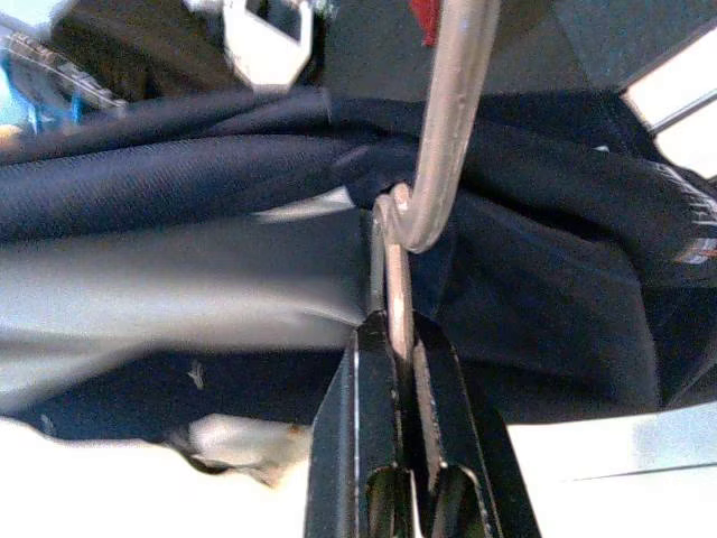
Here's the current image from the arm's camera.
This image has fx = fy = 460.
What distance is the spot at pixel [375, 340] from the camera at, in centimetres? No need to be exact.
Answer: 8 cm.
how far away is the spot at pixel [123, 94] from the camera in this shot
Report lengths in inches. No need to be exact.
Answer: 18 in.
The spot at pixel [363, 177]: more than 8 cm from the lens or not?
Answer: Yes.
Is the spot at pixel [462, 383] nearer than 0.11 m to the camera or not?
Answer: Yes.
